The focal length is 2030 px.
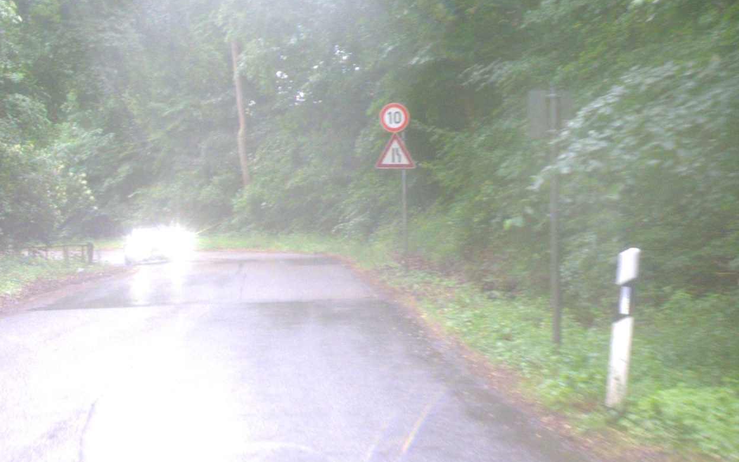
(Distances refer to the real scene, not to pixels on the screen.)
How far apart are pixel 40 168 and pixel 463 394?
4026 centimetres

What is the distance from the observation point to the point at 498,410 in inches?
593

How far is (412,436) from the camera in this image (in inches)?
535

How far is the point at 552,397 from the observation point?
1566 centimetres

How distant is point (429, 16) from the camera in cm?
4608

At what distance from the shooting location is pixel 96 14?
210 ft

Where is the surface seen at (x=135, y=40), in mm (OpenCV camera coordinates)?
(-7296, -5878, 63199)

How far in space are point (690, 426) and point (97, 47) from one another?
5193cm

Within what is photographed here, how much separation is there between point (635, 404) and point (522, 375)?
4353 millimetres

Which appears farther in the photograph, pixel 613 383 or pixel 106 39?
pixel 106 39

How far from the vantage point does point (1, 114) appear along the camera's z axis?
181 feet

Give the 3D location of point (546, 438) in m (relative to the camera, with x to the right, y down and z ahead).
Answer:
(1.14, 1.33, 13.07)

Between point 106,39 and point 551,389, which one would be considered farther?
point 106,39

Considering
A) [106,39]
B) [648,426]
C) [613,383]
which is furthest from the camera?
[106,39]

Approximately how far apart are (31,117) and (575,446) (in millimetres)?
55246

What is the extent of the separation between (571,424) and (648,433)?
118cm

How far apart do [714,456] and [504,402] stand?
4317mm

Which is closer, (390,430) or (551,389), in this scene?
(390,430)

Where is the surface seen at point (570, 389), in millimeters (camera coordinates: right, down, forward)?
(1503, 1179, 15217)

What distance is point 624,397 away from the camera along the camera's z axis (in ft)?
47.5

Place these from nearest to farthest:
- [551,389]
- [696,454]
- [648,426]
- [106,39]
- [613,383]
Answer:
1. [696,454]
2. [648,426]
3. [613,383]
4. [551,389]
5. [106,39]

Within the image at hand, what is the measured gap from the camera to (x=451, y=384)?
17.2 m

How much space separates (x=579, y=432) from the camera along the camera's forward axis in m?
13.6
